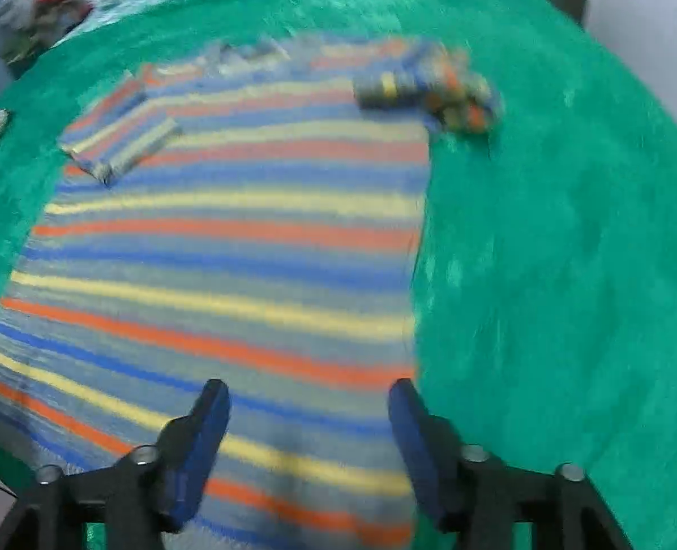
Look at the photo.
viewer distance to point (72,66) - 561mm
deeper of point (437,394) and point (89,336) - Point (89,336)
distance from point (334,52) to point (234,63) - 123mm
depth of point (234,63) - 362mm
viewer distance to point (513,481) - 67mm
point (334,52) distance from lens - 353mm
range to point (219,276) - 215mm
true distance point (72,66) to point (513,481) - 1030mm
